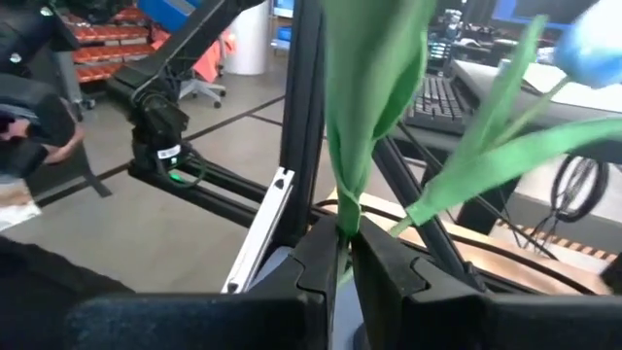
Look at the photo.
camera depth of the spot at pixel [123, 158] (inches) = 81.4
the spot at pixel [422, 266] camera range (inches) = 2.7
Distance (the spot at pixel [378, 284], the spot at pixel [123, 158]) (inches) = 93.5
less depth (the spot at pixel [378, 284] vs the spot at pixel [588, 25]) = spot at pixel [378, 284]
